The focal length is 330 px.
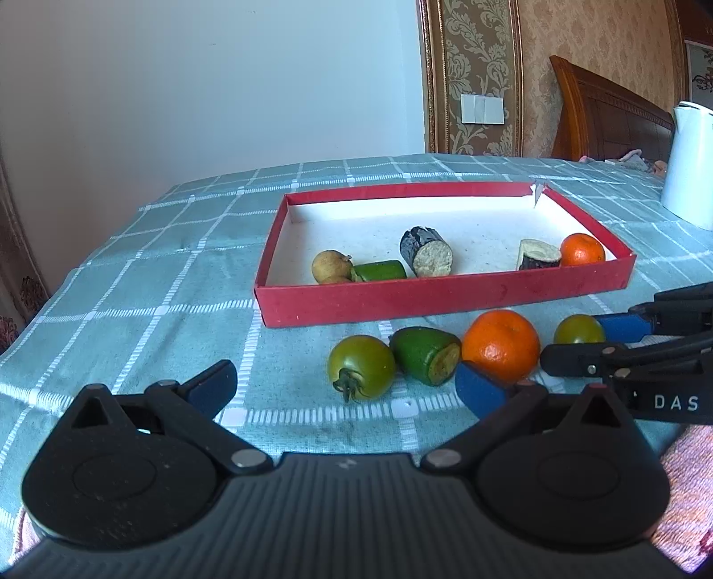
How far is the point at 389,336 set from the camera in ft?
0.634

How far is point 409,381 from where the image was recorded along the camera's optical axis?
0.582ft

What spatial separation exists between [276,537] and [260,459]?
22mm

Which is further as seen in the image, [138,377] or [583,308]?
[583,308]

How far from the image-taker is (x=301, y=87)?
0.753 meters

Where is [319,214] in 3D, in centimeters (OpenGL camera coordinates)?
(-3.0, 7.6, -36.8)

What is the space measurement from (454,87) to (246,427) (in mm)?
975

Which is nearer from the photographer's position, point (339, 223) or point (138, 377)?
point (138, 377)

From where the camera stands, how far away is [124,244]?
386 millimetres

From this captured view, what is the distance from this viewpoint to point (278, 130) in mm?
793

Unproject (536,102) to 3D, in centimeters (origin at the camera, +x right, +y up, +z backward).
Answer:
(71.2, 67.6, -96.1)

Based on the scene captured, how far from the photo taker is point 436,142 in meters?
0.861

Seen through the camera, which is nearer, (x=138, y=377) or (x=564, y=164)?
(x=138, y=377)

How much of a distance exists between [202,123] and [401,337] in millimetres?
803

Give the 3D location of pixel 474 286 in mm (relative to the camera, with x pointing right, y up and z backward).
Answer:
(83, -3, -206)

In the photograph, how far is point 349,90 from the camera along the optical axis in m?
0.790

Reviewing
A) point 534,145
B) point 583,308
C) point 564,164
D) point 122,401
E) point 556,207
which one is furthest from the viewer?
point 534,145

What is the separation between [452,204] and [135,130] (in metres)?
0.791

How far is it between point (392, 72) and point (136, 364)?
0.921 m

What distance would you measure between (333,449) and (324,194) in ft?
0.928

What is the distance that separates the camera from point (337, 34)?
700 millimetres

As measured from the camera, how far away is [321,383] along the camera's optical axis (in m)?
0.183

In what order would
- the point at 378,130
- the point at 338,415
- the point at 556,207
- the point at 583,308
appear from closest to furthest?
the point at 338,415, the point at 583,308, the point at 556,207, the point at 378,130
